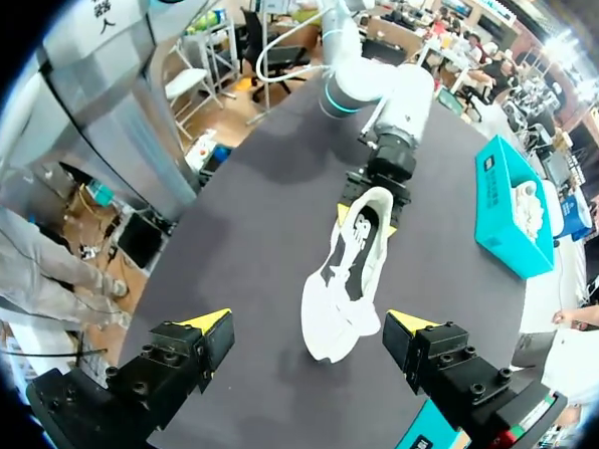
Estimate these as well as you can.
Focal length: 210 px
is the point at x=481, y=303 nearer to camera compared to the point at x=222, y=69
Answer:
Yes
Out of the point at x=236, y=294 and the point at x=240, y=103, which is closer in?
Answer:
The point at x=236, y=294
How far away does the point at x=291, y=324 sit from the point where this was shot in cm? A rough figure will do.
Answer:
34 cm
For this image, is the point at x=375, y=297 less than 64 cm away from the camera?
Answer:
Yes
Any idea how far the point at x=435, y=95 is from the point at x=375, y=297 in cm? A rough figure will do.
Answer:
220 cm
What depth does the camera see the point at x=435, y=95 at in cm? A rough figure will do.
Answer:
150 cm
